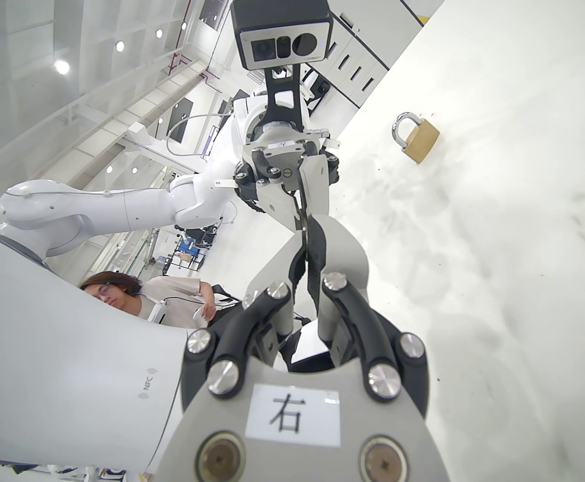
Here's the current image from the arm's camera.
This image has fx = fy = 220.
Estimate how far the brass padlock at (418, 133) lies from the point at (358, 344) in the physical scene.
27.9cm
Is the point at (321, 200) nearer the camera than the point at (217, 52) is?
Yes
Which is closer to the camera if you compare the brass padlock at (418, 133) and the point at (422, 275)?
The point at (422, 275)
